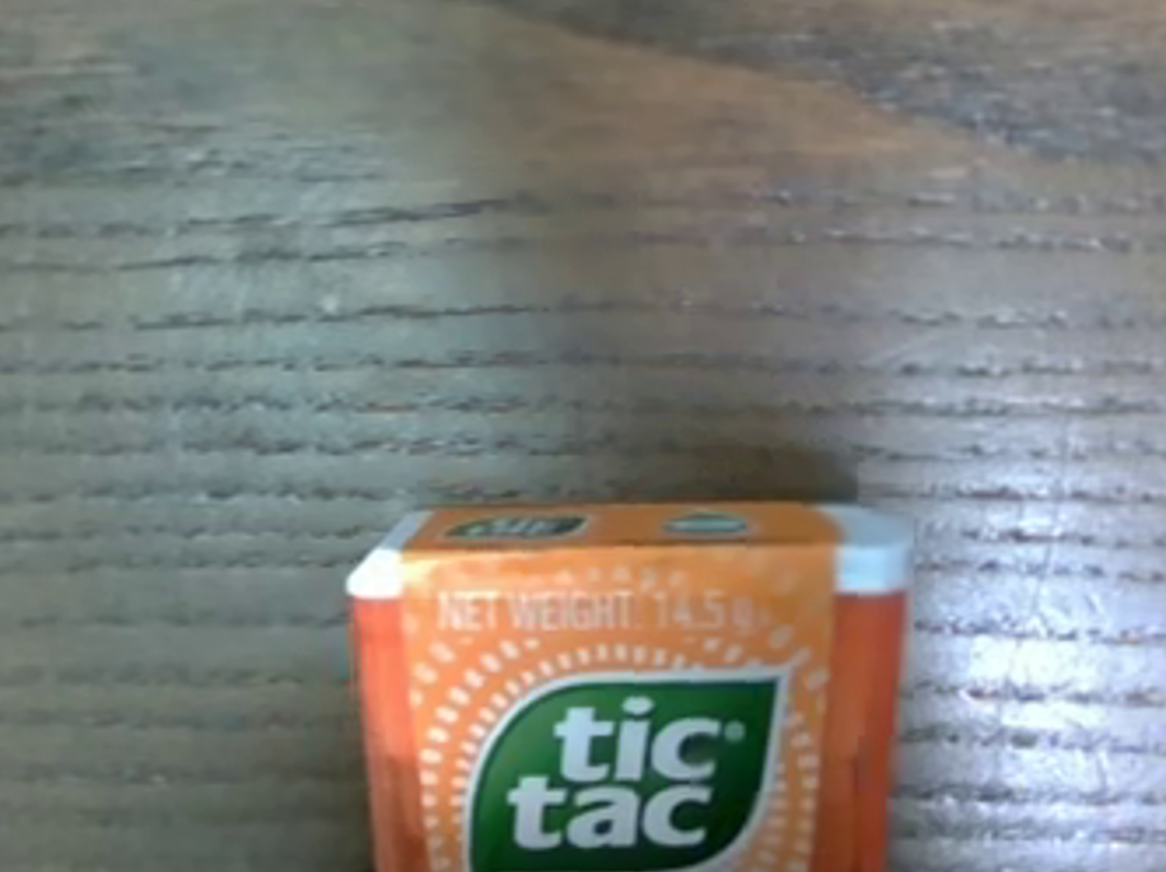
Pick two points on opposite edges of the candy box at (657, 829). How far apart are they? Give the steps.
Actual size ≈ 3.5 cm
Endpoints: (372, 829), (884, 829)
Size in the image = 884 − 372 = 512 px
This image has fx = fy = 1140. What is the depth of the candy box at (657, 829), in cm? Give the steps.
Distance from the camera = focal length × actual size ÷ size in the image = 1140 × 3.5 ÷ 512 = 7.8 cm
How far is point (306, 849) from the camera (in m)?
0.092
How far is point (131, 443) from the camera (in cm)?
8.5
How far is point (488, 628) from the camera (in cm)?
7.3
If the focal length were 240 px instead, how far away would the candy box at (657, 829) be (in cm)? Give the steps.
Distance from the camera = focal length × actual size ÷ size in the image = 240 × 3.5 ÷ 512 = 1.6 cm
